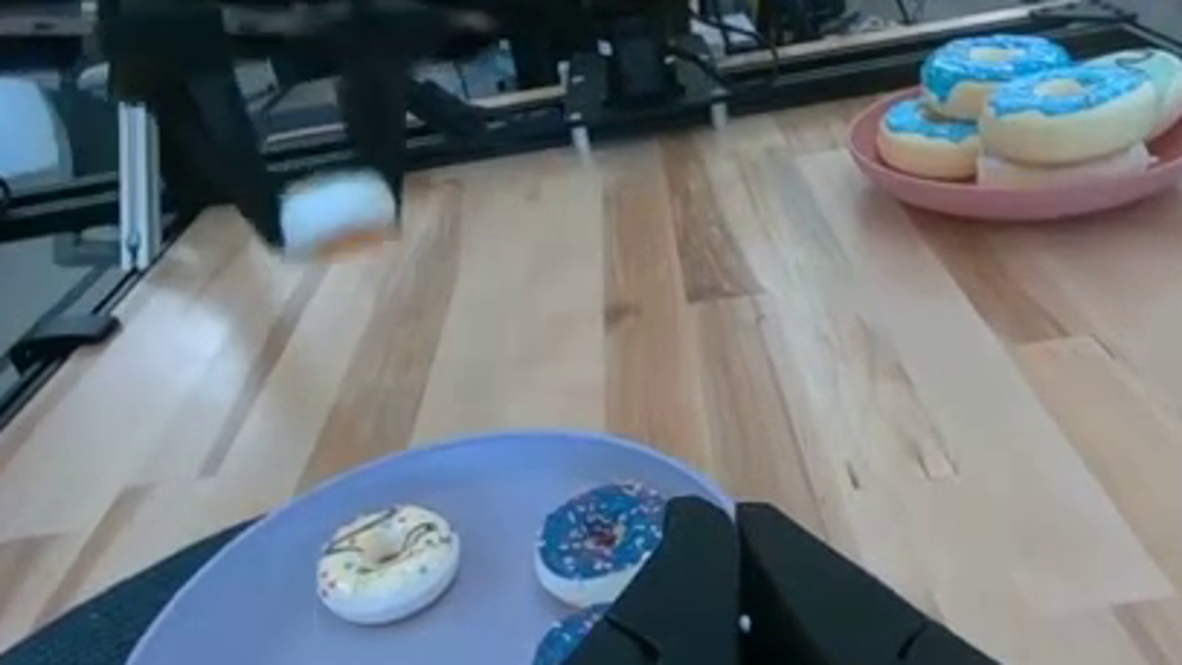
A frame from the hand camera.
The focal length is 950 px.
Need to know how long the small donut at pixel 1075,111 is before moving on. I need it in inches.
It comes to about 3.2 inches.
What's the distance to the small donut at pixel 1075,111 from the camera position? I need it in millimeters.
About 446 millimeters.
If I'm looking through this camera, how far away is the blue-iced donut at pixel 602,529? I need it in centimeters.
30.7 centimeters.
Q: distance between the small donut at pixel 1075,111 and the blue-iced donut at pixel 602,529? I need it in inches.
About 12.3 inches.
